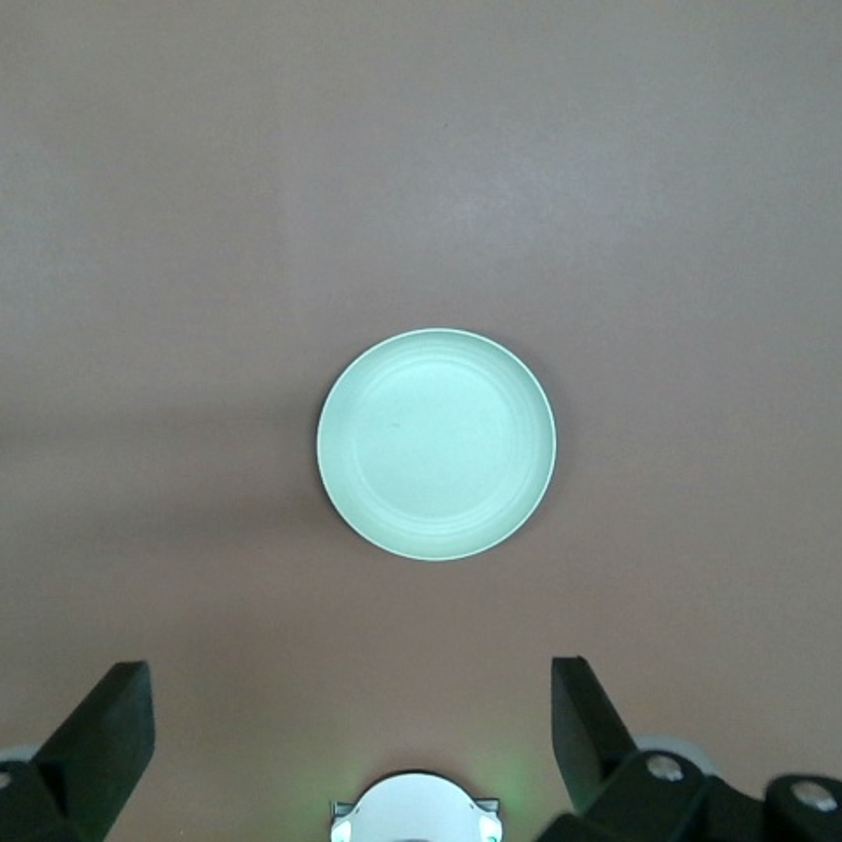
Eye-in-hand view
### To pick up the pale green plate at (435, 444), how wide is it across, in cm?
22.7 cm

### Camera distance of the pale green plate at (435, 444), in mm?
660 mm

